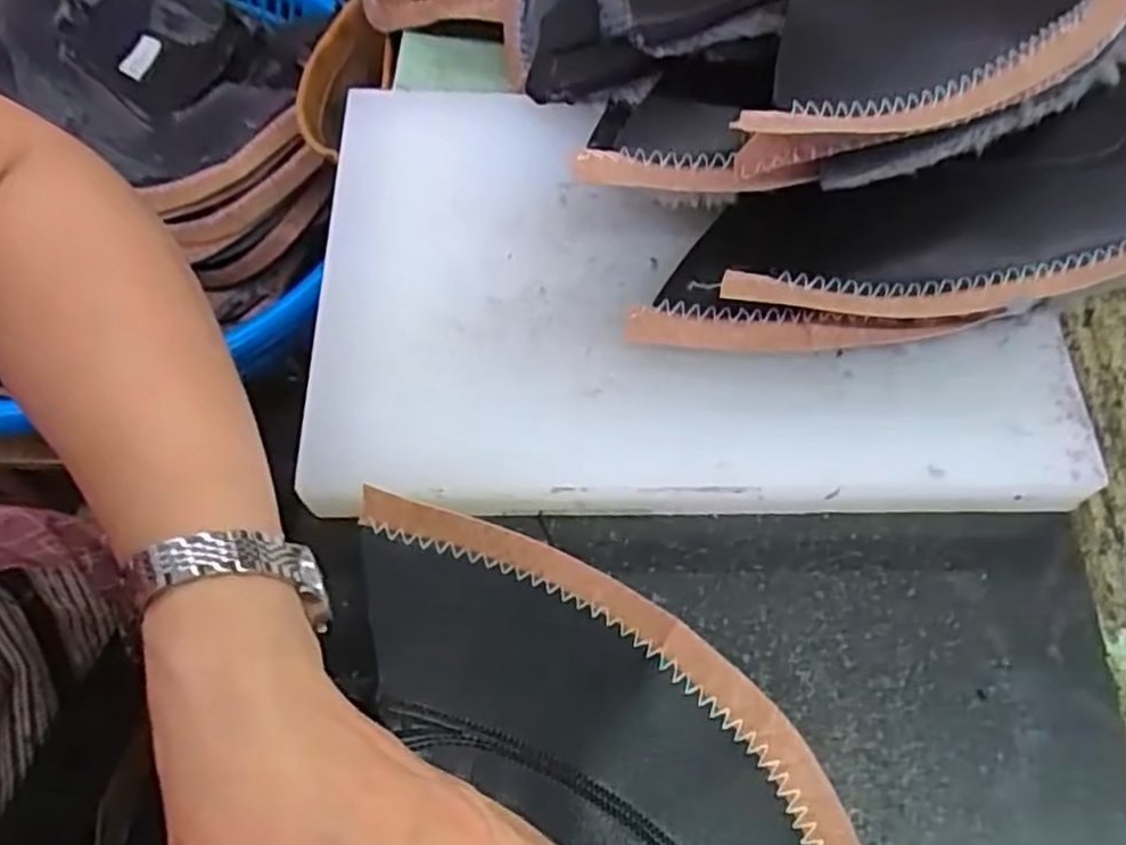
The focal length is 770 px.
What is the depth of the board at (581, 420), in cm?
32.2
